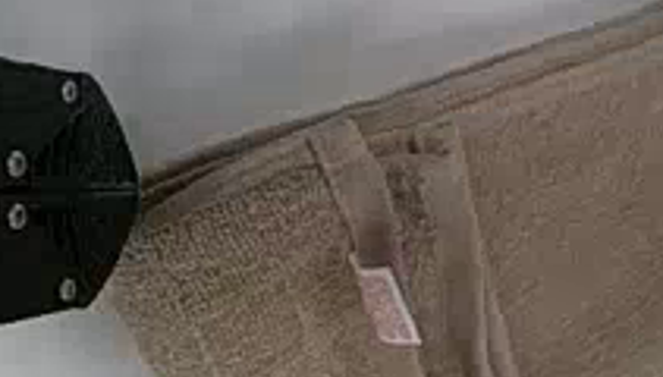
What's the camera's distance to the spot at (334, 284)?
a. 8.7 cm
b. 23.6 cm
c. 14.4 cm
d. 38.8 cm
b
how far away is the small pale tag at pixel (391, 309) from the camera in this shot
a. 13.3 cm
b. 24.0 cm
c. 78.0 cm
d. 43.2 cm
b
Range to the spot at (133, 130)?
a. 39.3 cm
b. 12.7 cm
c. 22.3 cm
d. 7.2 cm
c
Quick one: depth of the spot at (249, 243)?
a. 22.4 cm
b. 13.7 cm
a
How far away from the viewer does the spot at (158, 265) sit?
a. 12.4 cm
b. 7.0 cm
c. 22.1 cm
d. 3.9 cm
c
